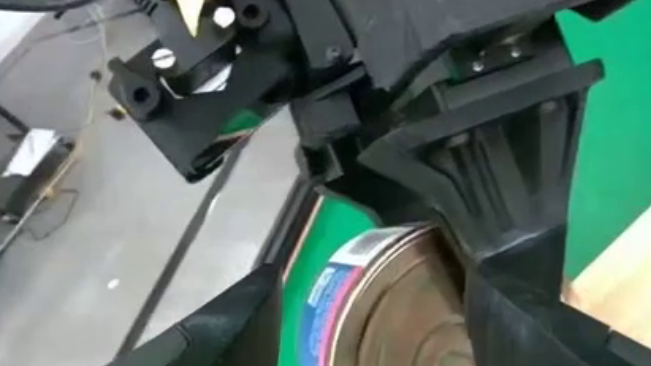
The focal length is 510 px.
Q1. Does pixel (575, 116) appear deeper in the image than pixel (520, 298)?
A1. yes

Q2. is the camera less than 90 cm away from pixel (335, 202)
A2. yes

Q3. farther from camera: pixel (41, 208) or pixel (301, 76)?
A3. pixel (41, 208)

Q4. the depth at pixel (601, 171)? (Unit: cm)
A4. 35.1 cm

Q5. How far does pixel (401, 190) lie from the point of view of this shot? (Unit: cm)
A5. 18.0 cm

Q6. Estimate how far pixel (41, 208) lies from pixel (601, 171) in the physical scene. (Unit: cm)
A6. 253.2 cm

